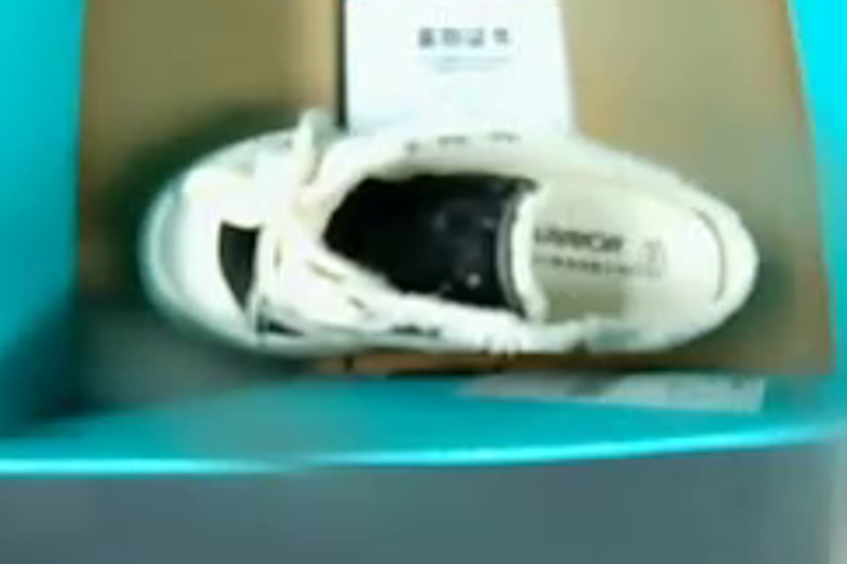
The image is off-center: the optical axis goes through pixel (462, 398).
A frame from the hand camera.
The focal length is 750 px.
> Where in 3D space is the white shoe, relative to the camera? Use the camera axes x forward, y right, z up and give the answer in cm.
(26.3, -4.4, 4.4)
